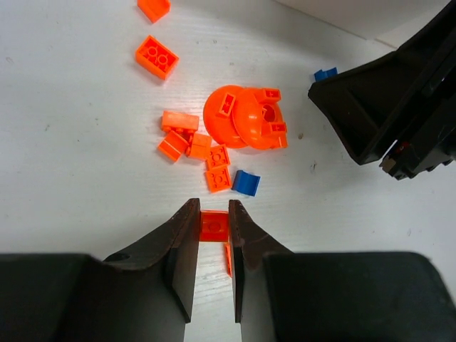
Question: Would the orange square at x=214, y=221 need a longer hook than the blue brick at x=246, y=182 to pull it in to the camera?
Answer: no

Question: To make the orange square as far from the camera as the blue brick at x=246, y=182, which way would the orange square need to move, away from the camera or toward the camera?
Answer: away from the camera

